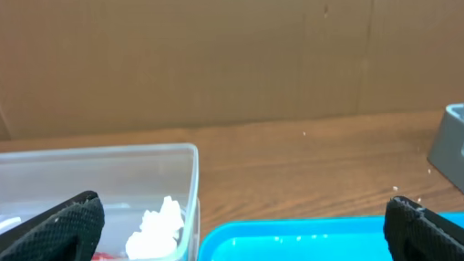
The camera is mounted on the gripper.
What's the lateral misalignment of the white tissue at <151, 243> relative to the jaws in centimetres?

10.7cm left

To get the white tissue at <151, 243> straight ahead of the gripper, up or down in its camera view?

down

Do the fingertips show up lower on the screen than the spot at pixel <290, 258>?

no

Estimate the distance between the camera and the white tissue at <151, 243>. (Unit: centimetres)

34.0cm

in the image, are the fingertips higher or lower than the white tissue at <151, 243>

higher

